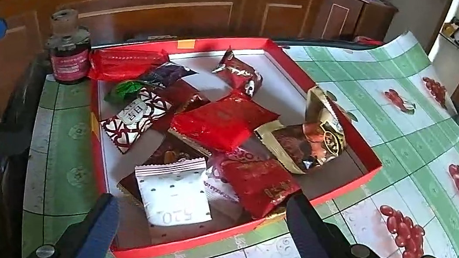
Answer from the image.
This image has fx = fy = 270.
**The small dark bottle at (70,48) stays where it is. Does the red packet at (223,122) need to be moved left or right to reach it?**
left

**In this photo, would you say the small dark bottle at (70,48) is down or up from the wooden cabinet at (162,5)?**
down

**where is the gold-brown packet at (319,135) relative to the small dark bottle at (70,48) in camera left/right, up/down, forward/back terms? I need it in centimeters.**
right: 25.8 centimeters; down: 9.9 centimeters; back: 5.6 centimeters

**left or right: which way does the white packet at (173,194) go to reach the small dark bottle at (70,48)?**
left

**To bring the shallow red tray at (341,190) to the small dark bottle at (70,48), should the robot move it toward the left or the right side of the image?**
left

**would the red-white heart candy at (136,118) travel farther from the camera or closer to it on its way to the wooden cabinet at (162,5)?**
farther

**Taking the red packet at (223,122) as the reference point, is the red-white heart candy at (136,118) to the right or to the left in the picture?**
left

